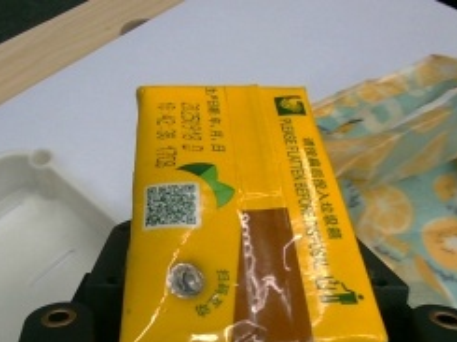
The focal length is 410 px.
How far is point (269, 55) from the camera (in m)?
0.40
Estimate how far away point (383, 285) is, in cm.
7.9
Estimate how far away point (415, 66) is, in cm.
36.0
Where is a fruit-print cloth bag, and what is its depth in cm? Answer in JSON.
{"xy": [424, 124], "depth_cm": 22.8}
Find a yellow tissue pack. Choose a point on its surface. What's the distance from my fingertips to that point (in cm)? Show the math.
Where the fingertips would meet: at (226, 251), depth: about 11.4 cm
Yellow tissue pack: at (250, 311), depth: about 6.7 cm
Ahead = object depth - fingertip depth = 6.7 - 11.4 = -4.7 cm
Right of the fingertips: about 0.0 cm
Down from the fingertips: about 0.7 cm
Total distance = sqrt(ahead^2 + right^2 + down^2) = sqrt((-4.7)^2 + 0.0^2 + 0.7^2) = 4.8 cm
